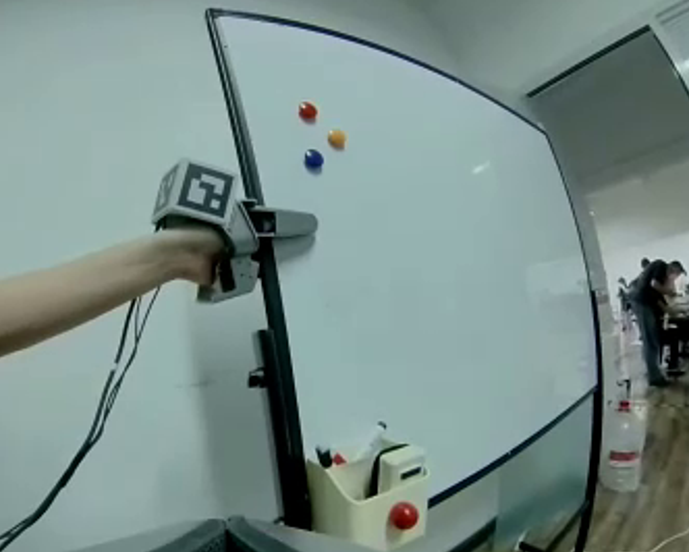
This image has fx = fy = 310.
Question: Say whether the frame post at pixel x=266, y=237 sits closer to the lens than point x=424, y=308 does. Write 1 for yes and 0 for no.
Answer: 1

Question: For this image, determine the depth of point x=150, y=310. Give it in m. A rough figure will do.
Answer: 0.68 meters.

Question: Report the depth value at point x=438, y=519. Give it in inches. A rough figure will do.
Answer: Maybe 41 inches.

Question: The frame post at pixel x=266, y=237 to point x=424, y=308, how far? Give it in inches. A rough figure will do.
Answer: Somewhere around 11 inches.

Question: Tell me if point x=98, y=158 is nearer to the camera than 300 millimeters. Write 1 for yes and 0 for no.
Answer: 0

